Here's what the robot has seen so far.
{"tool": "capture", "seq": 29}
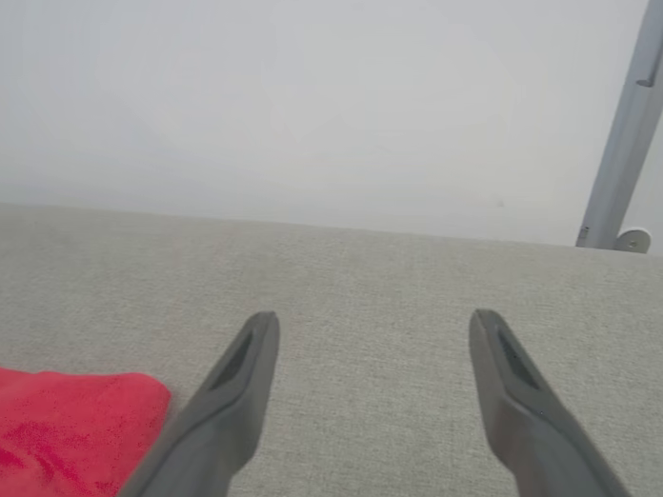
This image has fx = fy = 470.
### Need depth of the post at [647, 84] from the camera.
49.5 cm.

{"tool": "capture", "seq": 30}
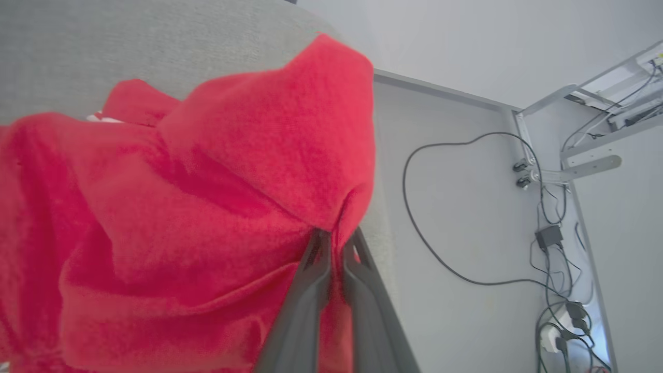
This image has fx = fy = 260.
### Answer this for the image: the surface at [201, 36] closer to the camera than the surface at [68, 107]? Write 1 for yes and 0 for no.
0

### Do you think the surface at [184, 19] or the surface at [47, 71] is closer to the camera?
The surface at [47, 71].

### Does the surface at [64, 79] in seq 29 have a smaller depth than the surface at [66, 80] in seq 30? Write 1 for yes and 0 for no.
0

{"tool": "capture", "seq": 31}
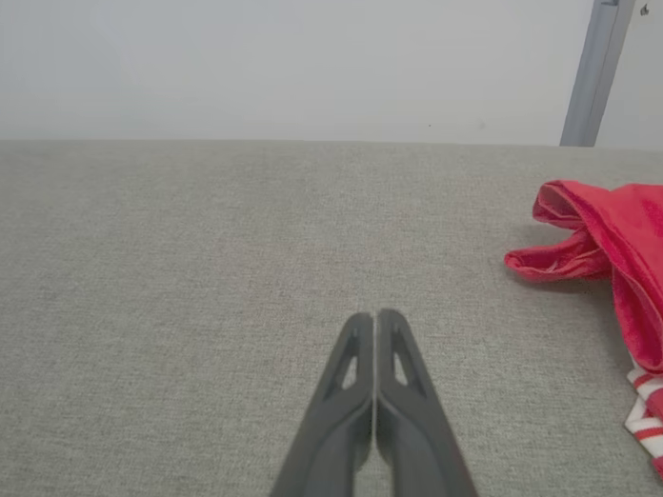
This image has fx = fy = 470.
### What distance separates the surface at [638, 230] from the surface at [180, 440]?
23.2 cm.

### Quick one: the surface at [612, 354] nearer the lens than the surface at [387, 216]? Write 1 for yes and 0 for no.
1

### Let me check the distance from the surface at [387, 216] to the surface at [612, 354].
15.5 cm.

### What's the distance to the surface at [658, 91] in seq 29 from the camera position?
49.5 cm.

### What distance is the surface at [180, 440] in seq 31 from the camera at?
19.7 cm.

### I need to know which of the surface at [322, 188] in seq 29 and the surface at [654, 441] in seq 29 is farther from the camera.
The surface at [322, 188] in seq 29.

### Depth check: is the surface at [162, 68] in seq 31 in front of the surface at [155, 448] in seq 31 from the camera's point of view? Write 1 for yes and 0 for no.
0

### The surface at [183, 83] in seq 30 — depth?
23.0 cm.

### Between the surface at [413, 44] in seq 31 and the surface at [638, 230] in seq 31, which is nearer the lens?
The surface at [638, 230] in seq 31.

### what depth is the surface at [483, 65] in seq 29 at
50.7 cm.

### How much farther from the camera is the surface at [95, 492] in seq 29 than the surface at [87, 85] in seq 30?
4.0 cm.

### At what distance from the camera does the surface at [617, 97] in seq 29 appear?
49.9 cm.

